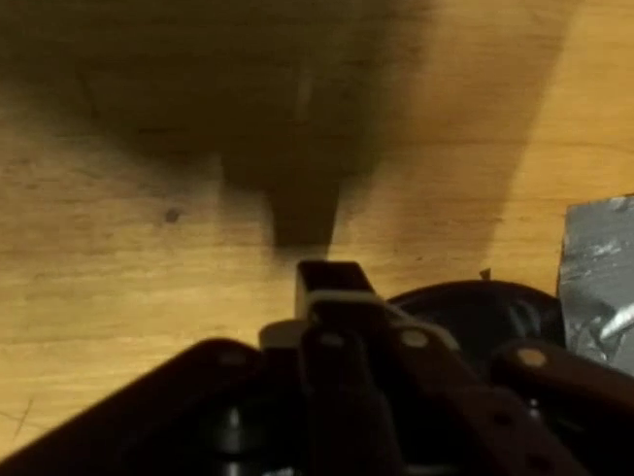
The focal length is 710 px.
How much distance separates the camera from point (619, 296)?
0.239m

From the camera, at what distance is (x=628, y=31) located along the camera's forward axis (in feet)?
0.601

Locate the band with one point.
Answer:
(344, 296)

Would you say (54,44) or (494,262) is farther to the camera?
(494,262)

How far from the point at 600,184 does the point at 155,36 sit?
13.0 centimetres

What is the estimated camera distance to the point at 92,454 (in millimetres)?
93

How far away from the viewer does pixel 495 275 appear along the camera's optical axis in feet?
0.729

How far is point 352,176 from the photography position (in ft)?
0.619

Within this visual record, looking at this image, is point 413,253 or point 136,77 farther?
point 413,253

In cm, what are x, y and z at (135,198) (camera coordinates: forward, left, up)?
(17.6, 4.6, 1.0)

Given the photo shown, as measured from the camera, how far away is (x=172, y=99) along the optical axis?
16.3 centimetres

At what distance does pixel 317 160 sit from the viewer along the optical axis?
18.3cm

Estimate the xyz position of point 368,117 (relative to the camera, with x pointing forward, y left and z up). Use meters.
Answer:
(0.179, -0.012, 0.030)

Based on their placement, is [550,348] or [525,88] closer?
[550,348]

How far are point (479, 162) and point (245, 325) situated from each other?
7.9 centimetres

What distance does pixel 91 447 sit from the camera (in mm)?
95

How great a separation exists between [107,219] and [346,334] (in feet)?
0.251

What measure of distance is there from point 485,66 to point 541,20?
0.61 inches
